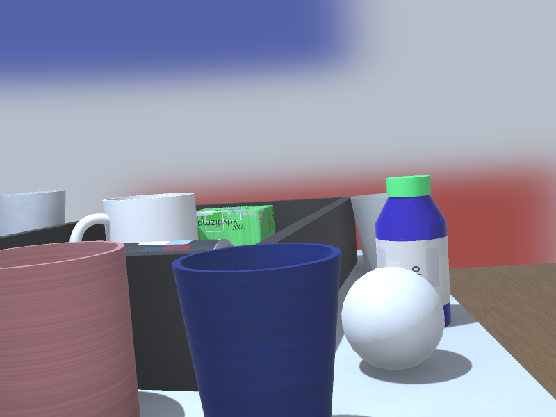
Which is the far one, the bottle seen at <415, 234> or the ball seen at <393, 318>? The bottle
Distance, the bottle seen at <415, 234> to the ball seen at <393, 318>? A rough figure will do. 101 millimetres
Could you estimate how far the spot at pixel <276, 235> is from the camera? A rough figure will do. 361 millimetres
